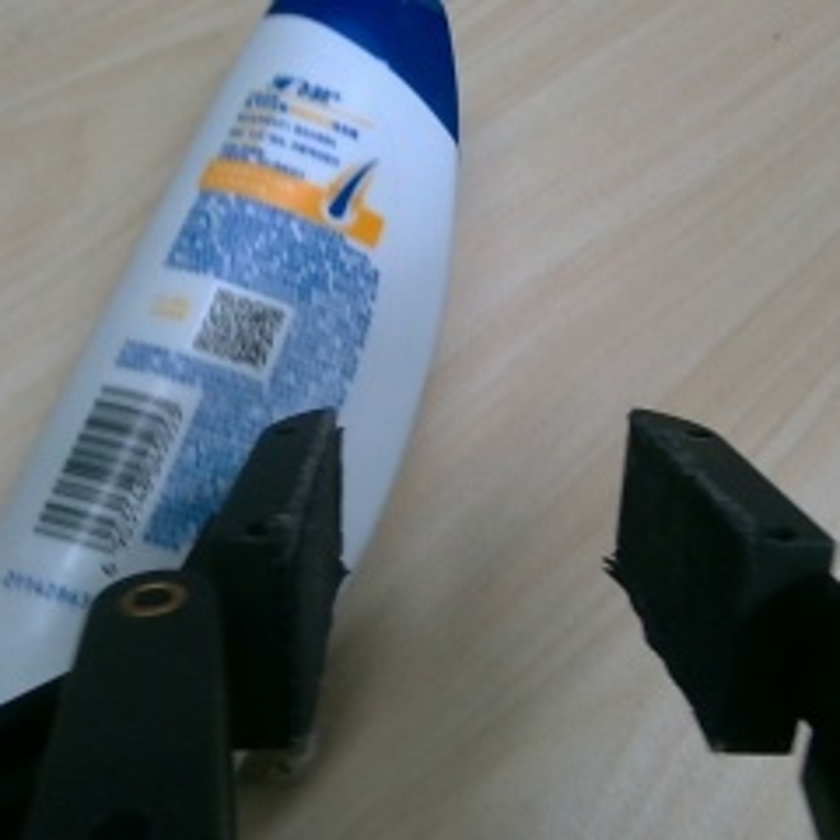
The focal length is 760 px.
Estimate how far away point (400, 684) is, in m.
0.146
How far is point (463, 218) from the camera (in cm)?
18.8
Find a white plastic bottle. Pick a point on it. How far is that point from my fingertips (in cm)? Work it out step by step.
Where the fingertips would meet: pixel (481, 470), depth ≈ 11.4 cm
White plastic bottle: pixel (274, 309), depth ≈ 13.4 cm
Ahead = object depth - fingertip depth = 13.4 - 11.4 = 2.0 cm
Right of the fingertips ≈ -3.5 cm
Down from the fingertips ≈ -2.7 cm
Total distance = √(ahead² + right² + down²) = √(2.0² + (-3.5)² + (-2.7)²) = 4.9 cm
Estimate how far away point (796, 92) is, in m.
0.215
